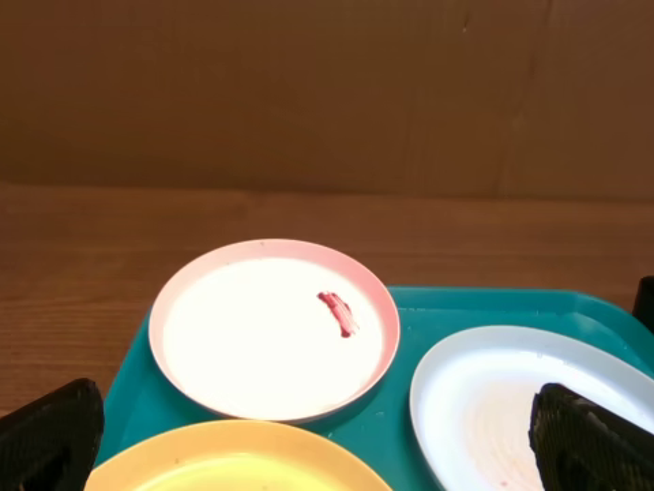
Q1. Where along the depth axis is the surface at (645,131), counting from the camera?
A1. 59.9 cm.

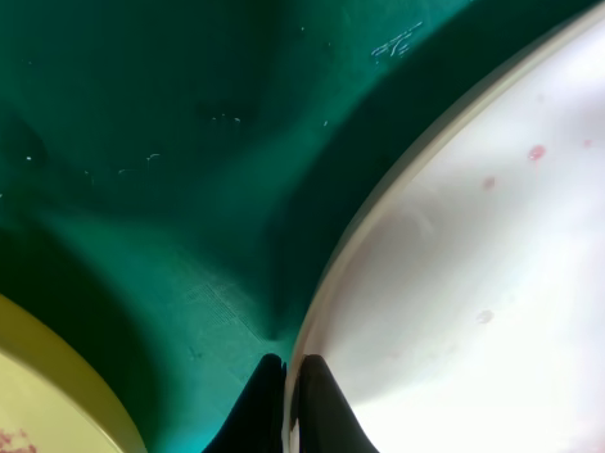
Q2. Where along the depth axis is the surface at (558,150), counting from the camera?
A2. 8.3 cm.

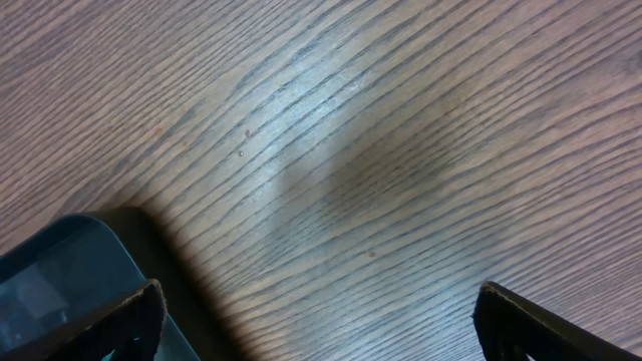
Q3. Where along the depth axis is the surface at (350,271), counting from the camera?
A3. 22.2 cm.

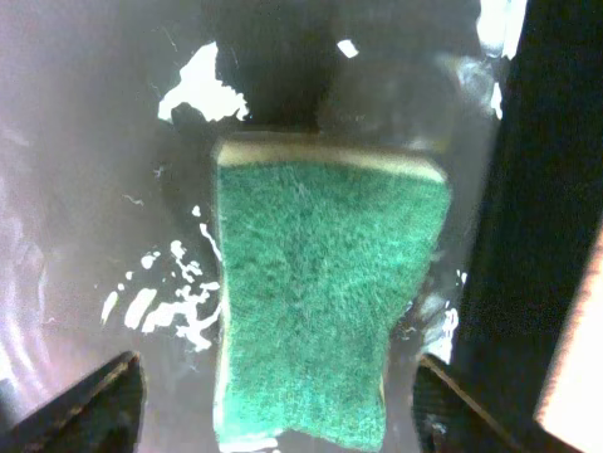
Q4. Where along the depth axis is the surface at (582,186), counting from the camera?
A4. 9.5 cm.

